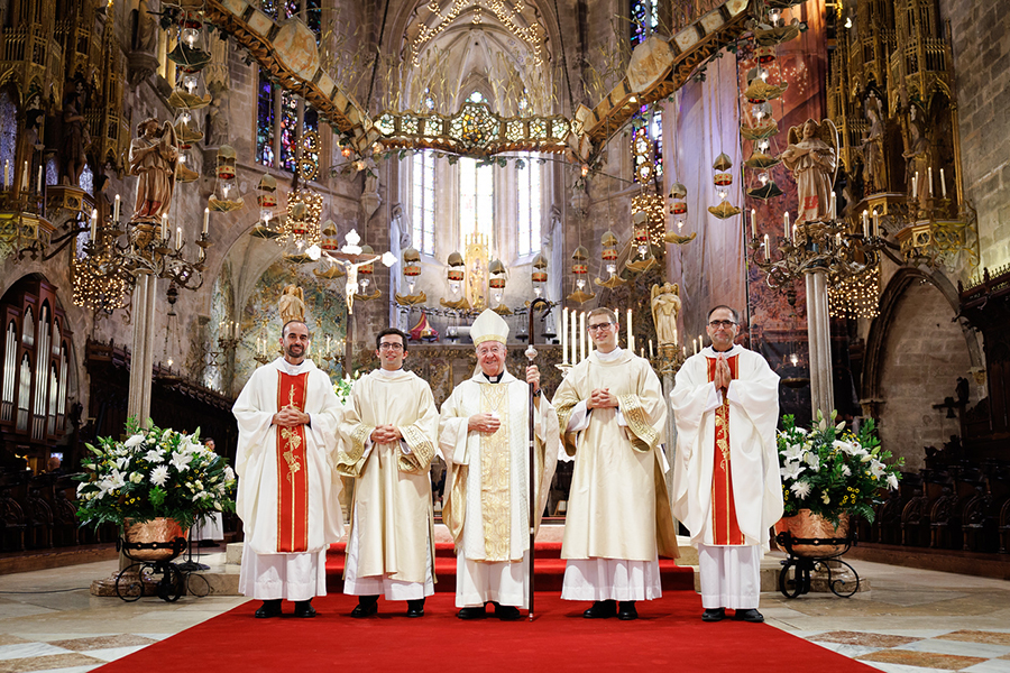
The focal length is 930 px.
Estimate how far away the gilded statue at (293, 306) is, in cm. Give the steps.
Edges: (290, 284), (290, 320)
True size ≈ 35.5 cm
Size in pixels = 320 − 284 = 36 px
Distance = focal length × true size ÷ size in pixels = 930 × 35.5 ÷ 36 = 917.1 cm
